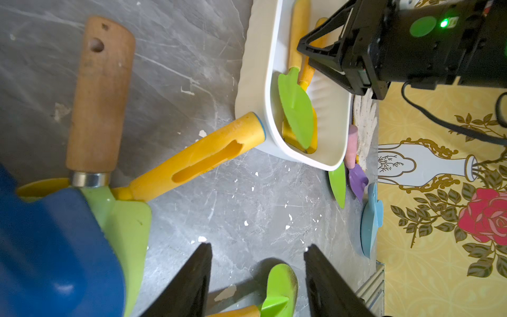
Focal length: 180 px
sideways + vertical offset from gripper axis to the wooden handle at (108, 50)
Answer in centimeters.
8 centimetres left, 9 centimetres up
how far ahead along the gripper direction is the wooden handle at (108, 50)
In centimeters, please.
~5 centimetres
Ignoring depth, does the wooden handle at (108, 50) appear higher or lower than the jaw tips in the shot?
higher
